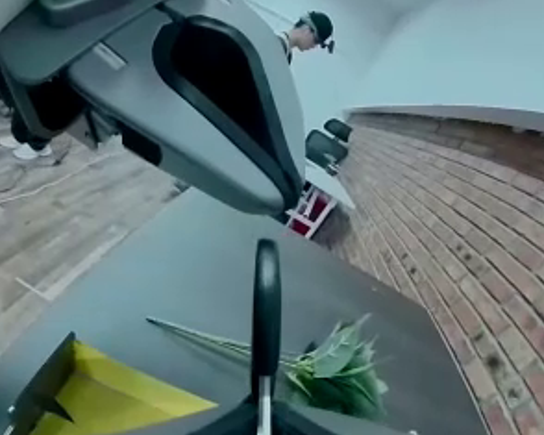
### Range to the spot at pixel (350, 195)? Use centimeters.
220.1 cm.

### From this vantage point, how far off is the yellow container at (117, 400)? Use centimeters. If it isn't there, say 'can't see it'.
18.8 cm.

